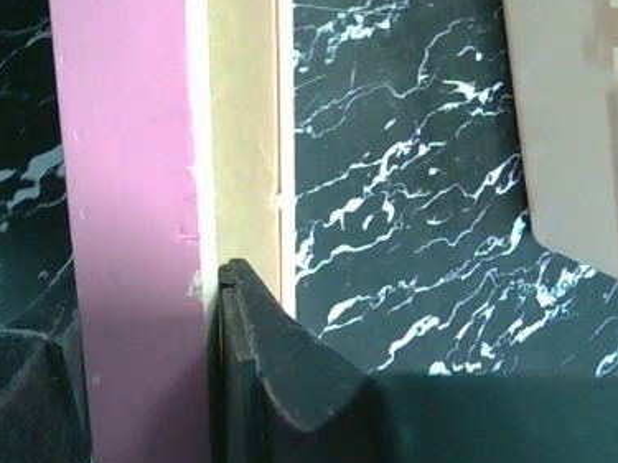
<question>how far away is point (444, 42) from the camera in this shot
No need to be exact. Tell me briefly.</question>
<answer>Point (444, 42) sits 51 cm from the camera.</answer>
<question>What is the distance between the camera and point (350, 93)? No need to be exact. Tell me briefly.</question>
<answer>From the lens, point (350, 93) is about 47 cm away.</answer>
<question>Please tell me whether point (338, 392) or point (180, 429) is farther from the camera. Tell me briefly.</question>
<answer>Of point (338, 392) and point (180, 429), the one sitting further away is point (180, 429).</answer>
